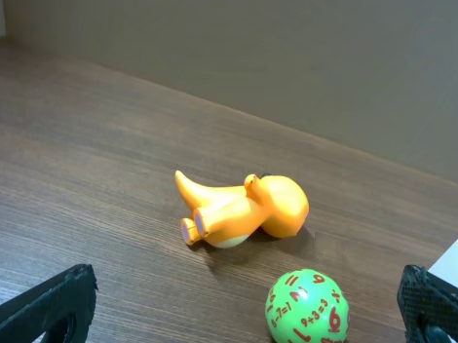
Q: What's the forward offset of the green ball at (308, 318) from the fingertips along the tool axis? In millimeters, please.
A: 83 millimeters from the fingertips.
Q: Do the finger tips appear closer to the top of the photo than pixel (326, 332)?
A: Yes.
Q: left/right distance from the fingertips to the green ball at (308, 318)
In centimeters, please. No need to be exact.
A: Roughly 4 centimeters right.
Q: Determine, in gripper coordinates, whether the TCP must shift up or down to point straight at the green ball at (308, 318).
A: Go down.
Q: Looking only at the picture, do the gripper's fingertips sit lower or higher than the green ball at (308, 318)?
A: In the picture, the gripper's fingertips appear higher than the green ball at (308, 318).
